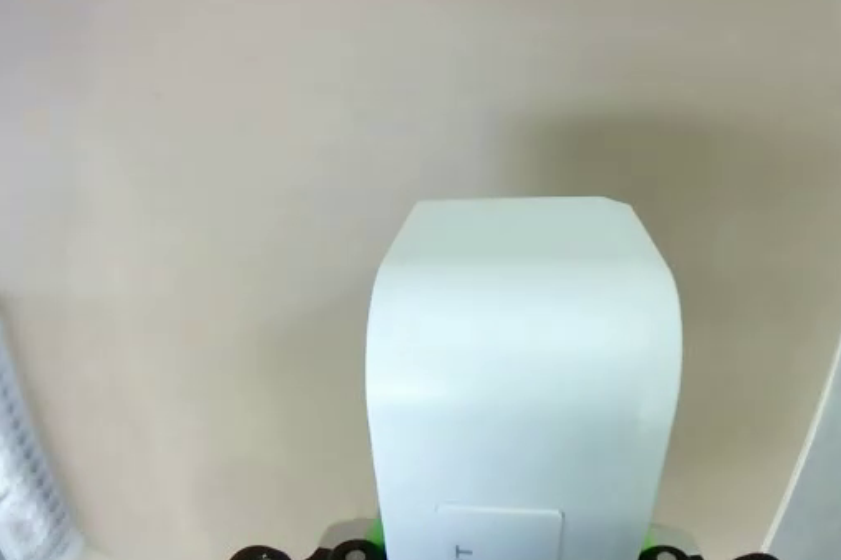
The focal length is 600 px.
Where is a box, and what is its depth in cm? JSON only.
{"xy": [522, 393], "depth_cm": 8.8}
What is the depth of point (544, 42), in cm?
20.1
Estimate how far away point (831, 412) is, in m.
1.175
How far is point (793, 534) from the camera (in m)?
1.326
